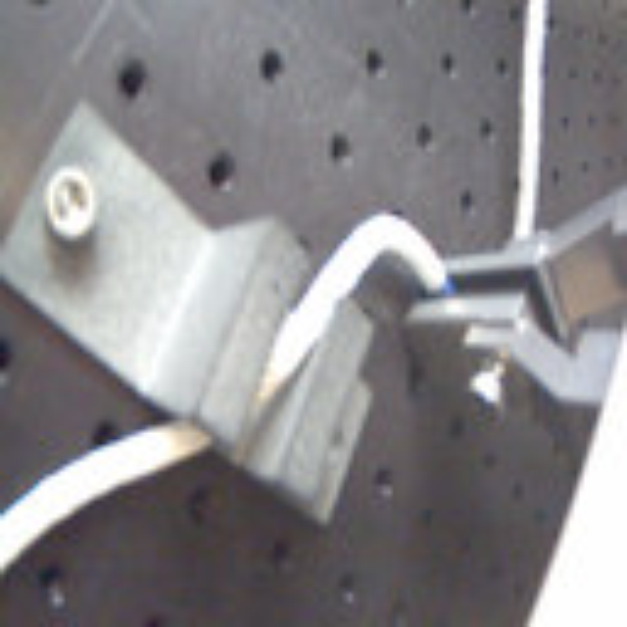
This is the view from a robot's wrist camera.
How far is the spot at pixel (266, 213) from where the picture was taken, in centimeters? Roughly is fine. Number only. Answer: 12
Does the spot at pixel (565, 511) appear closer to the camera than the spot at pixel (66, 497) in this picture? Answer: no
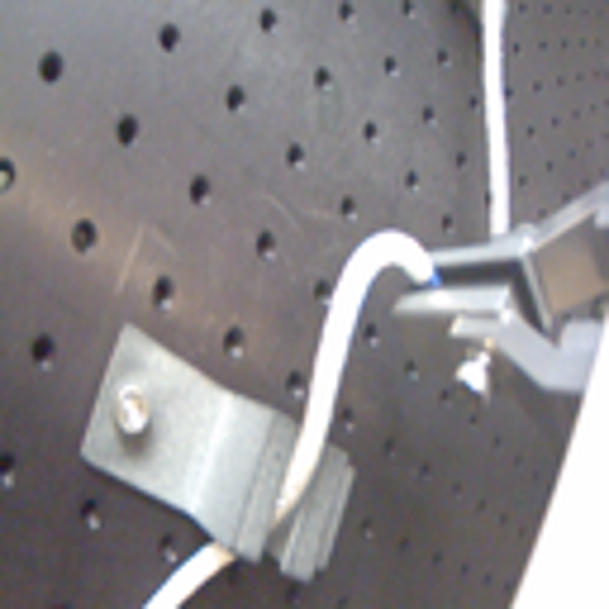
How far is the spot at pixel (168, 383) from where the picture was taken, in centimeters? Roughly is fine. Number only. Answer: 13
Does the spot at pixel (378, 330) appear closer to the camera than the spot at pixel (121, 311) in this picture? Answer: no
